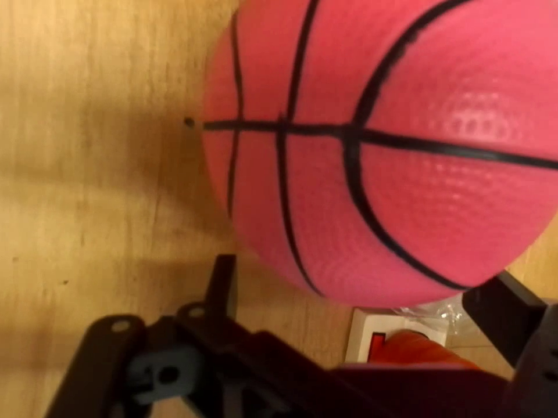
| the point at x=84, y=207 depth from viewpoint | 17 centimeters |
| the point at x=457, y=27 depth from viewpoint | 9 centimeters |
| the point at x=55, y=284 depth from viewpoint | 17 centimeters |
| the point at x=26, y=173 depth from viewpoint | 16 centimeters |
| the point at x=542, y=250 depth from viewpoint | 27 centimeters |
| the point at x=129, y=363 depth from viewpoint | 10 centimeters |
